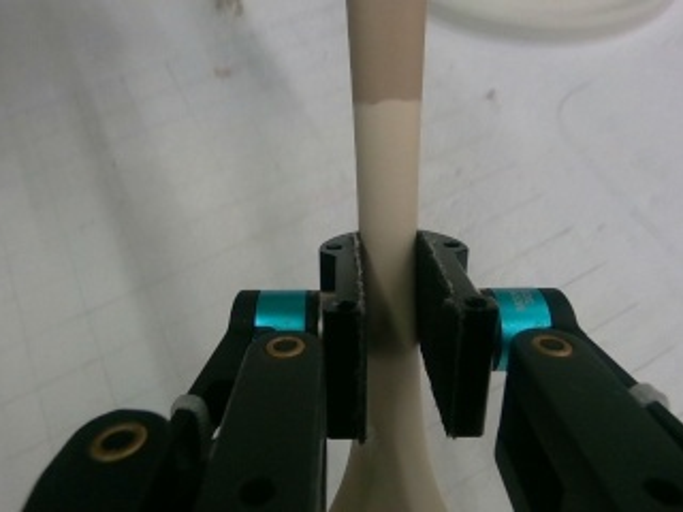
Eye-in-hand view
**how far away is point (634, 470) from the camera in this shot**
4.7 cm.

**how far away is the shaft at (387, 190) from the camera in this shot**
8.8 cm.

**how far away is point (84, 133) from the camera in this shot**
21.9 cm.

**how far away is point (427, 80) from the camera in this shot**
23.4 cm.

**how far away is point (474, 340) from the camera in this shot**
7.4 cm.

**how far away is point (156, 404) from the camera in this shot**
16.3 cm.

